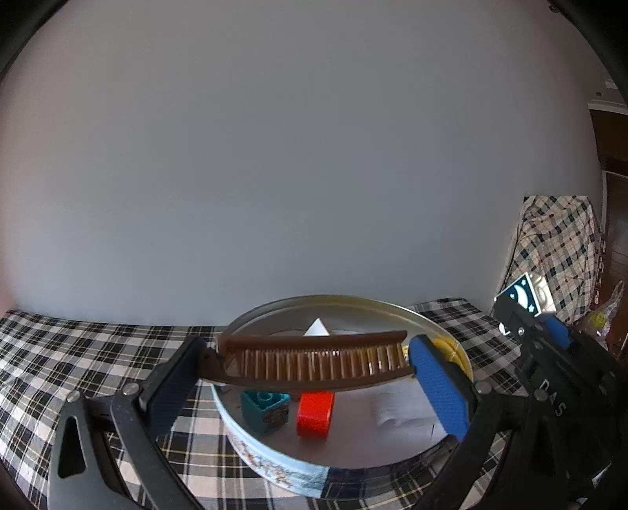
I need to know which of point 232,77 and point 299,432 is farther from the camera.
=> point 232,77
What depth does the camera see point 371,136 at? Report lengths in inches.
=> 13.1
What's the depth of point 372,228 in this frame? Report lengths in inches.
=> 15.2
Estimate the true distance between point 372,228 and point 379,259. Report lengths in inches.
=> 2.2
Camera-to-point 299,65 range? Report lengths in inches.
=> 10.5
